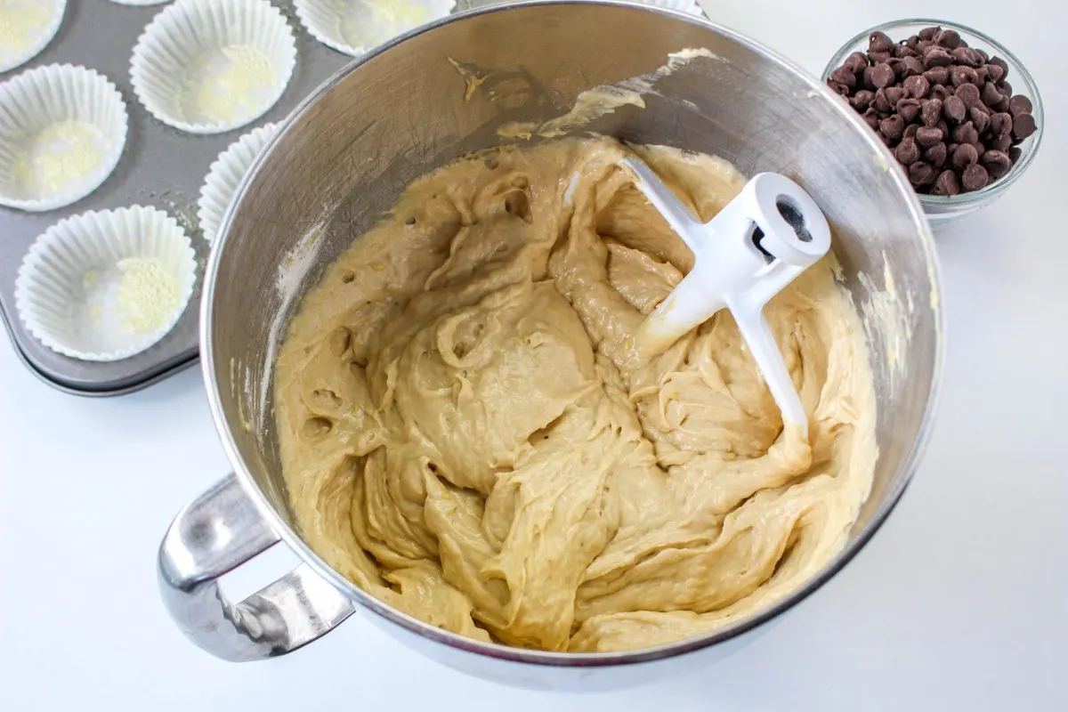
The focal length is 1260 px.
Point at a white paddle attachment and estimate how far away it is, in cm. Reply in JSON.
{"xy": [738, 269], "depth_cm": 39.2}
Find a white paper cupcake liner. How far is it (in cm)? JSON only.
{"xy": [107, 283], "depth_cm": 49.7}
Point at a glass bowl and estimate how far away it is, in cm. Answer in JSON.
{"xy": [1014, 76], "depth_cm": 50.4}
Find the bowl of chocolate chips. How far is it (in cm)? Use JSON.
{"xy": [943, 109], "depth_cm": 46.5}
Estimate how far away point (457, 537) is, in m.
0.410
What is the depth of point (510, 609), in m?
0.399
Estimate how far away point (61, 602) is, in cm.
45.8
